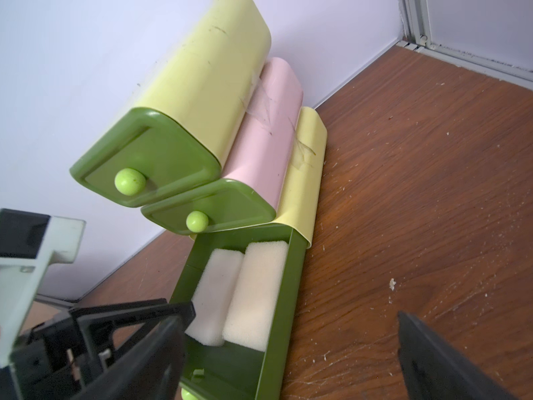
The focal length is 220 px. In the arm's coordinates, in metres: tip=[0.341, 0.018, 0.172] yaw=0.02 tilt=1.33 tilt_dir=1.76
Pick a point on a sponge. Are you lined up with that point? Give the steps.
Sponge: pixel (251, 309)
Where the gripper would land if lowered vertically: (388, 390)
Error right in the image: about -0.126 m
Error up in the image: about 0.078 m
Image right, in the arm's axes = (cos(yaw), sin(yaw)) = (cos(0.02), sin(0.02)) = (1.000, 0.020)
Image up, in the arm's axes = (-sin(yaw), cos(yaw)) = (-0.020, 1.000)
Move = error right * image right + error up * image up = -0.126 * (1.000, 0.020) + 0.078 * (-0.020, 1.000) = (-0.128, 0.075) m
New position = tip + move = (0.341, 0.018) + (-0.128, 0.075) = (0.213, 0.093) m
Distance to move = sqrt((-0.128)^2 + 0.075^2) = 0.148 m
Lined up (within 0.02 m)? 0.148 >= 0.02, so no
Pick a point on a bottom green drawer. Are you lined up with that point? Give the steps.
Bottom green drawer: pixel (243, 372)
Where the gripper would land if lowered vertically: (388, 390)
Error right in the image: about -0.156 m
Error up in the image: about 0.025 m
Image right, in the arm's axes = (cos(yaw), sin(yaw)) = (cos(0.02), sin(0.02)) = (1.000, 0.020)
Image up, in the arm's axes = (-sin(yaw), cos(yaw)) = (-0.020, 1.000)
Move = error right * image right + error up * image up = -0.156 * (1.000, 0.020) + 0.025 * (-0.020, 1.000) = (-0.157, 0.022) m
New position = tip + move = (0.341, 0.018) + (-0.157, 0.022) = (0.184, 0.040) m
Distance to move = sqrt((-0.157)^2 + 0.022^2) = 0.159 m
Lined up (within 0.02 m)? 0.159 >= 0.02, so no
